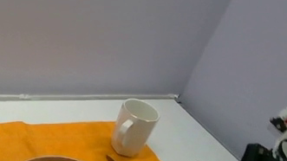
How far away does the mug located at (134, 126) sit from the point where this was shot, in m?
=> Approximately 0.70 meters.
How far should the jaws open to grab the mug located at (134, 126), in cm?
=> Approximately 8 centimeters.
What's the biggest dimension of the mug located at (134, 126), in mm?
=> Approximately 128 millimeters.
